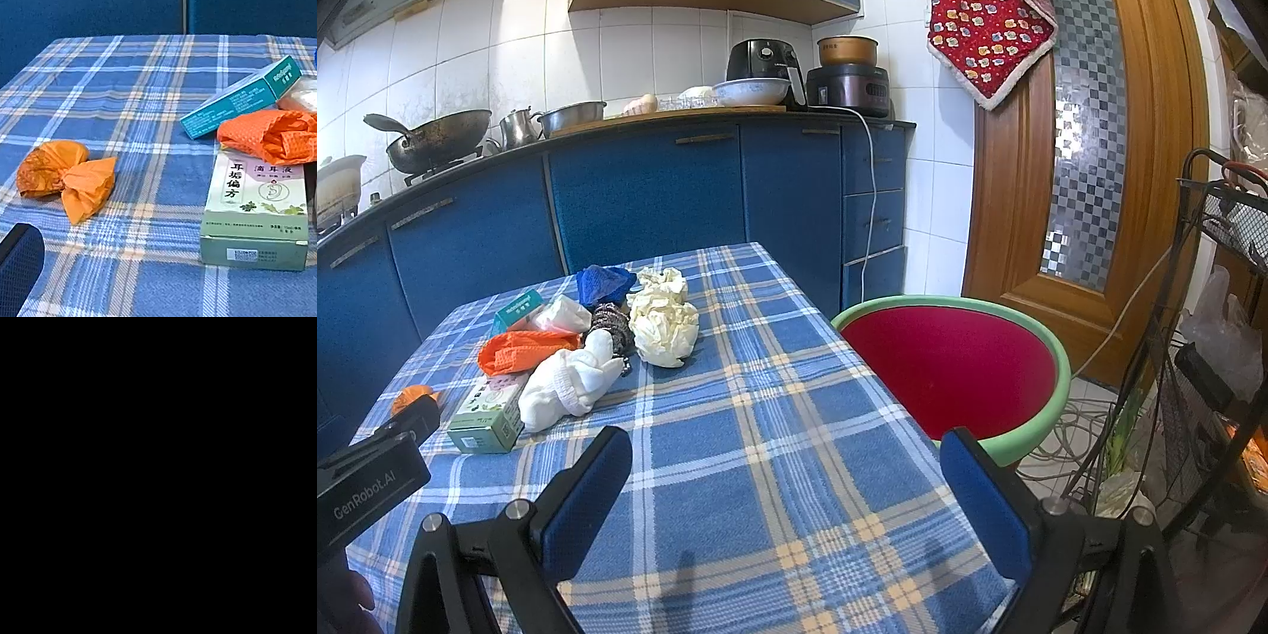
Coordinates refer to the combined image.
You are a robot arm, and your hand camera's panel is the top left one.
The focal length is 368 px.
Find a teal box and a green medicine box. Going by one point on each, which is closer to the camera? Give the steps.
Teal box: at (239, 95), depth ~ 25.2 cm
Green medicine box: at (256, 217), depth ~ 18.7 cm
Compare the depths: 18.7 < 25.2
Answer: green medicine box
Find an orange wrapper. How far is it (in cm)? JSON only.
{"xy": [64, 178], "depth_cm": 23.3}
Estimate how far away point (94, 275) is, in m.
0.182
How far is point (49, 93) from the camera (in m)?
0.374
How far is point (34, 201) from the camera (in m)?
0.233
